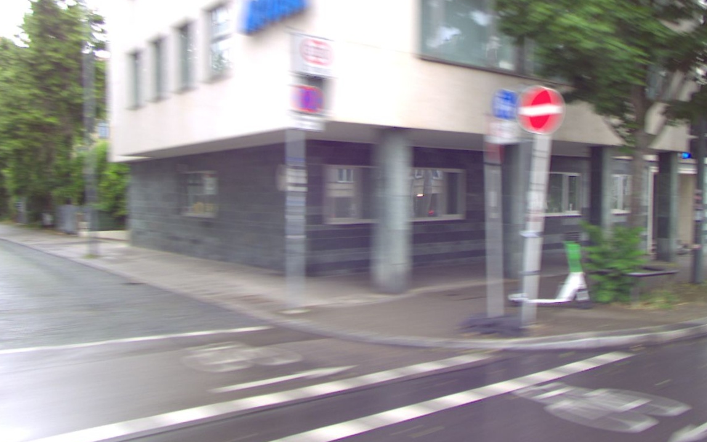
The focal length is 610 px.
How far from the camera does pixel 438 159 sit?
15.6 m

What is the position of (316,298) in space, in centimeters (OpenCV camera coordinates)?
(-66, 130, 1074)

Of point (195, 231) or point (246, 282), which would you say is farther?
point (195, 231)

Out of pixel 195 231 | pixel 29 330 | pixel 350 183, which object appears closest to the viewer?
pixel 29 330

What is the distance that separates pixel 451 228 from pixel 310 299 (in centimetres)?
650

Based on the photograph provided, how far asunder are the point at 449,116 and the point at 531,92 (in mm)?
3353

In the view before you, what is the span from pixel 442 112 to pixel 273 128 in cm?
324

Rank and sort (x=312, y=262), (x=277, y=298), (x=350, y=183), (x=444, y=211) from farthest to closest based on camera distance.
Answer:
1. (x=444, y=211)
2. (x=350, y=183)
3. (x=312, y=262)
4. (x=277, y=298)

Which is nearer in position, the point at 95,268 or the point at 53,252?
the point at 95,268

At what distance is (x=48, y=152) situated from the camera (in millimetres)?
36343

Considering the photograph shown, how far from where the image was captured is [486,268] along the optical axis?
14675 millimetres

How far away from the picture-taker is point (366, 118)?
1035 centimetres

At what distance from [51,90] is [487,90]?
28.8 metres

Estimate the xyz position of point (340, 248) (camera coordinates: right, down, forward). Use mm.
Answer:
(-298, 589, 13807)

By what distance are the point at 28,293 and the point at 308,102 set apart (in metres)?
6.24

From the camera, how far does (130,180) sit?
75.1 ft

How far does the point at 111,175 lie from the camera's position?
95.7 feet

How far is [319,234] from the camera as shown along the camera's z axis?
13.5m

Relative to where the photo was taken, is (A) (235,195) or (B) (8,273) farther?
(A) (235,195)

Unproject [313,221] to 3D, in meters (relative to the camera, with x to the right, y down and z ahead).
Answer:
(-0.88, 0.01, 13.38)

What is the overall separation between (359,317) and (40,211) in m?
40.7

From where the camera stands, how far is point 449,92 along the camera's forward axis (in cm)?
1156

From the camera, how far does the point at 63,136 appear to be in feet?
113
